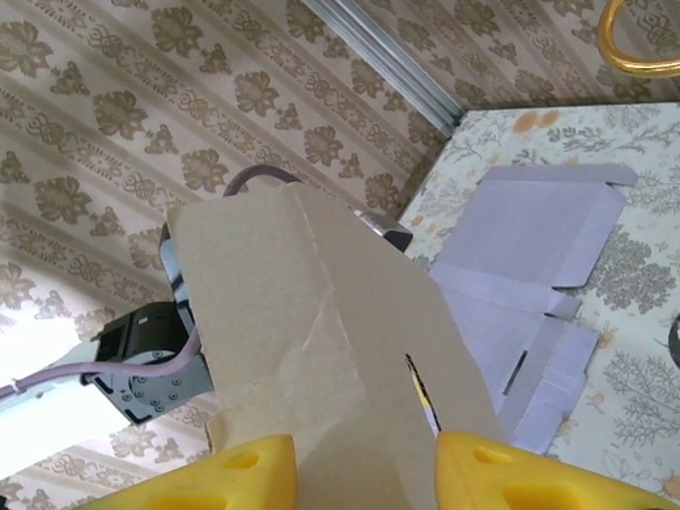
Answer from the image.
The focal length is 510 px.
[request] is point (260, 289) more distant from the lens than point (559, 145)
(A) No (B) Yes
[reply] A
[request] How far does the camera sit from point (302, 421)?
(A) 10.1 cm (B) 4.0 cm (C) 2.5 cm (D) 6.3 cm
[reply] A
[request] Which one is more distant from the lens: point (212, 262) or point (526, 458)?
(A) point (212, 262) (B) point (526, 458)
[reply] A
